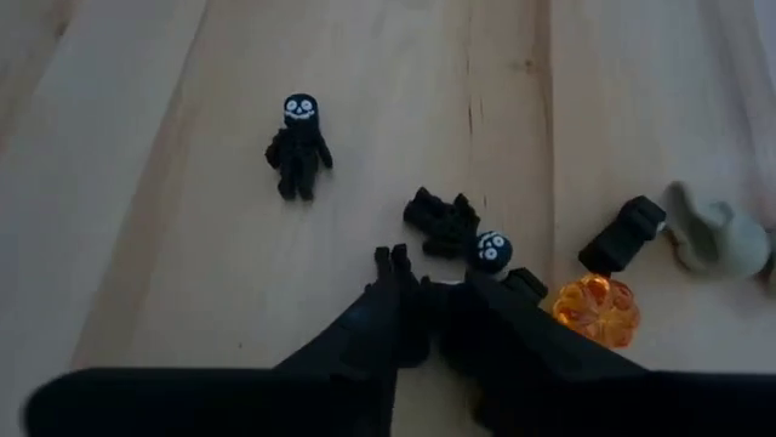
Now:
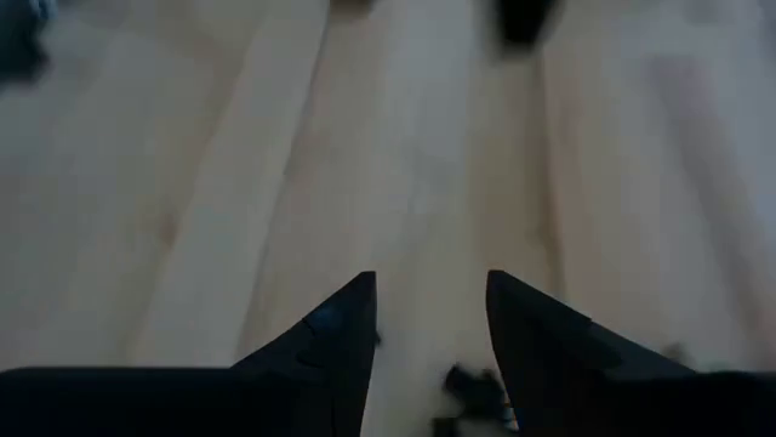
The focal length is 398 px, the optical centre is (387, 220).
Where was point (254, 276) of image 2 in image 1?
[174, 86]
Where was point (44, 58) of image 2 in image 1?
out of view
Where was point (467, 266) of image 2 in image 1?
[442, 94]
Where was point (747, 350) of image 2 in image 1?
[741, 201]
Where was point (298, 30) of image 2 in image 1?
out of view
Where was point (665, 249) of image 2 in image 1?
[667, 95]
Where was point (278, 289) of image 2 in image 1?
[205, 103]
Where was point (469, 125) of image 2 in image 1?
out of view
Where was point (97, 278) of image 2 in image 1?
out of view
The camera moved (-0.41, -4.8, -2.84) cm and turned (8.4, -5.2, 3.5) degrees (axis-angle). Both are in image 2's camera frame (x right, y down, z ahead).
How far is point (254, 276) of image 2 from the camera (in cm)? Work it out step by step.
Match in image 1: (174, 86)
Lens distortion: small
Corrected for the turn = (174, 86) rotated by (-8.4, 5.2, -3.5) degrees = (219, 164)
Disparity in y = 164 - 276 = -112 px
Pixels from centre = 164 - 220 = -56 px
Depth = (focal length * move down - pixels from centre * move ahead) / disparity = (398 * (-4.8) - (-56) * (-2.84)) / (-112) = (-1910.4 - 159.04) / (-112) = -2069.44 / (-112) = 18.5 cm
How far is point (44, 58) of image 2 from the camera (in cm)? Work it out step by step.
Match in image 1: out of view, so can't triangulate
Depth ~ 25.7 cm
